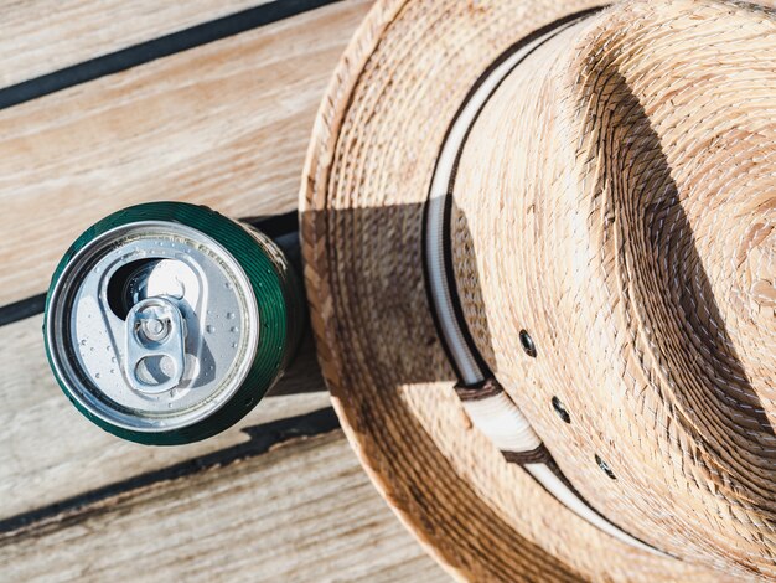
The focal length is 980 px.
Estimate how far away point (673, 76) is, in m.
0.23
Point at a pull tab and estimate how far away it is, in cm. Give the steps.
Pixel: (155, 345)
Endpoints: (154, 393), (158, 295)
Size in the image = sqrt((158 - 154)^2 + (393 - 295)^2) = 98 px
True size ≈ 2.4 cm
Distance from the camera = focal length * true size / size in the image = 980 * 2.4 / 98 = 24.0 cm
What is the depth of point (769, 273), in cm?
23.0
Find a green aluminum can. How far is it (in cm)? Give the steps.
Pixel: (170, 321)
Endpoints: (48, 354), (299, 287)
Size in the image = sqrt((299 - 48)^2 + (354 - 287)^2) = 260 px
True size ≈ 6.6 cm
Distance from the camera = focal length * true size / size in the image = 980 * 6.6 / 260 = 24.9 cm
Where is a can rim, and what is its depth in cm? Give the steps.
Pixel: (257, 287)
Endpoints: (113, 215), (262, 396)
Size in the image = sqrt((262 - 113)^2 + (396 - 215)^2) = 234 px
True size ≈ 6.1 cm
Distance from the camera = focal length * true size / size in the image = 980 * 6.1 / 234 = 25.5 cm
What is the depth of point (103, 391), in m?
0.25
